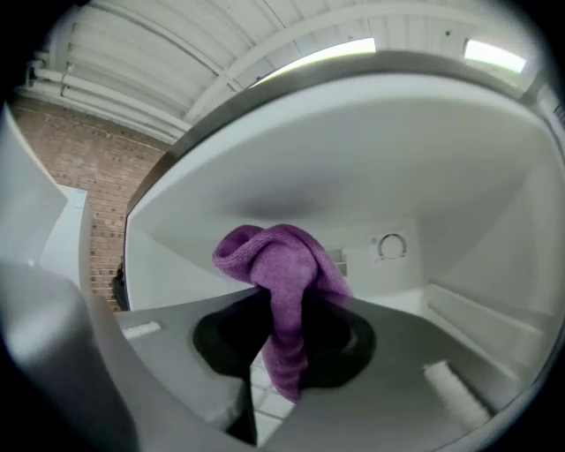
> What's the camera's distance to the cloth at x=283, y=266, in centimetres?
8.7
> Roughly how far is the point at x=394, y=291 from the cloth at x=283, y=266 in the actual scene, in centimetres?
19.7
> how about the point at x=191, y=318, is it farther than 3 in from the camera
No
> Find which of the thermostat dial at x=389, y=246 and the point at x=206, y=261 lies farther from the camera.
point at x=206, y=261
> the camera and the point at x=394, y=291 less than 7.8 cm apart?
No
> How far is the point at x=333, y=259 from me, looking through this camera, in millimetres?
207
